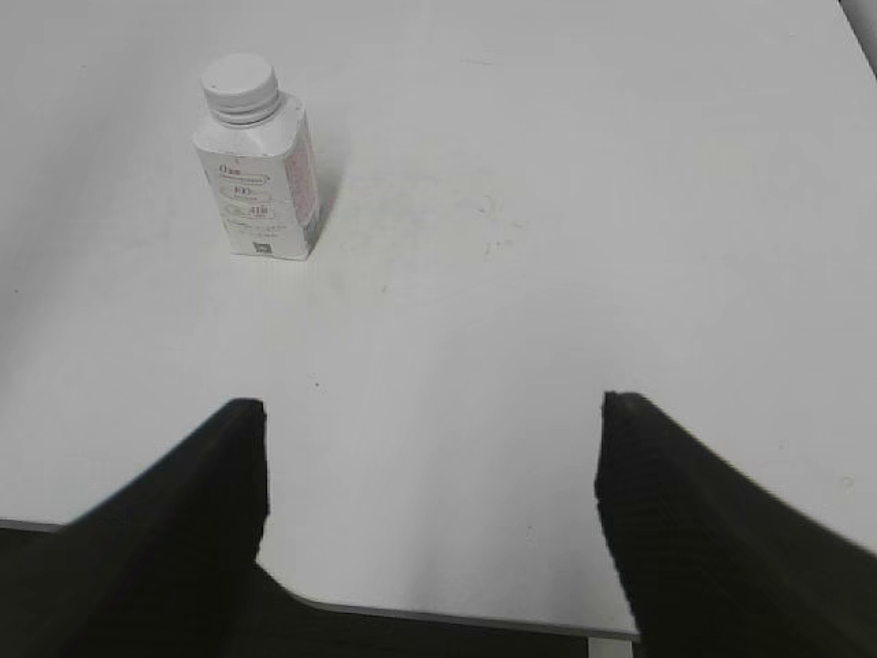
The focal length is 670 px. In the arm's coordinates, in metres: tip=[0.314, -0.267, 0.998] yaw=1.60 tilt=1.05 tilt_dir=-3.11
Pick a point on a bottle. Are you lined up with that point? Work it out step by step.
Bottle: pixel (251, 140)
Where the gripper would land if lowered straight down: (433, 656)
Error right in the image: about -0.096 m
Error up in the image: about 0.244 m
Image right, in the arm's axes = (cos(yaw), sin(yaw)) = (cos(1.60), sin(1.60)) = (-0.029, 1.000)
Image up, in the arm's axes = (-sin(yaw), cos(yaw)) = (-1.000, -0.029)
Move = error right * image right + error up * image up = -0.096 * (-0.029, 1.000) + 0.244 * (-1.000, -0.029) = (-0.241, -0.103) m
Target = tip + move = (0.314, -0.267) + (-0.241, -0.103) = (0.073, -0.370) m
Distance to move = sqrt((-0.241)^2 + (-0.103)^2) = 0.262 m
Lined up (within 0.02 m)? 0.262 >= 0.02, so no
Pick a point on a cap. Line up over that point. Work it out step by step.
Cap: pixel (241, 92)
Where the gripper would land if lowered straight down: (433, 656)
Error right in the image: about -0.096 m
Error up in the image: about 0.250 m
Image right, in the arm's axes = (cos(yaw), sin(yaw)) = (cos(1.60), sin(1.60)) = (-0.029, 1.000)
Image up, in the arm's axes = (-sin(yaw), cos(yaw)) = (-1.000, -0.029)
Move = error right * image right + error up * image up = -0.096 * (-0.029, 1.000) + 0.250 * (-1.000, -0.029) = (-0.247, -0.103) m
Target = tip + move = (0.314, -0.267) + (-0.247, -0.103) = (0.067, -0.370) m
Distance to move = sqrt((-0.247)^2 + (-0.103)^2) = 0.268 m
Lined up before the move (within 0.02 m)? 0.268 >= 0.02, so no
